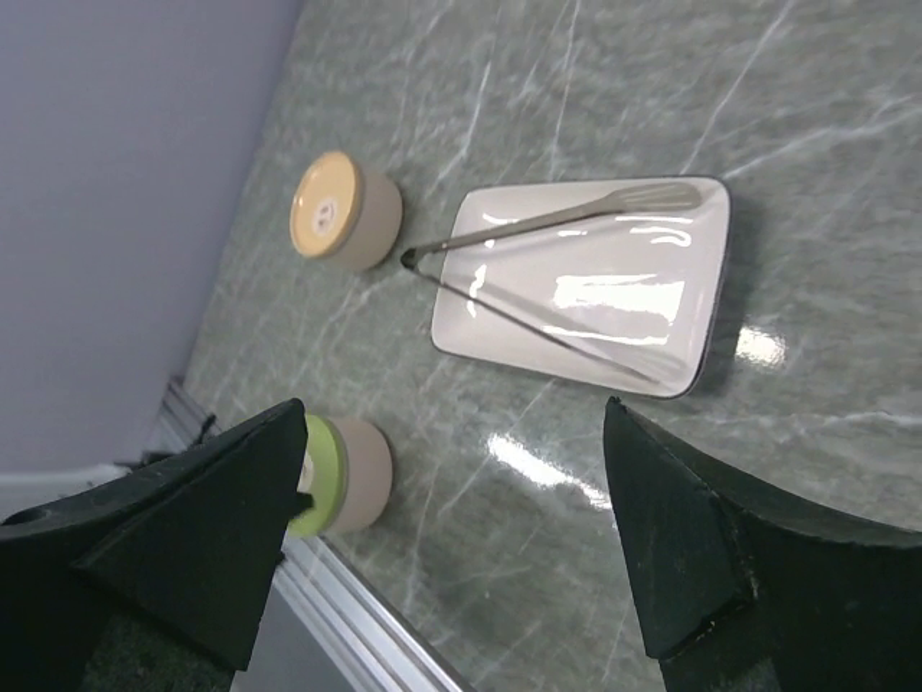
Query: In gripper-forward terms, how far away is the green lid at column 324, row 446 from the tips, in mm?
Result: 186 mm
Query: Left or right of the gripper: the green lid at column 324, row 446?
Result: left
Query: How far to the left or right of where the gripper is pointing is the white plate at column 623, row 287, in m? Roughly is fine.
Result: right 0.12 m
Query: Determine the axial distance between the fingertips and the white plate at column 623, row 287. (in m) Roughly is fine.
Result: 0.22 m
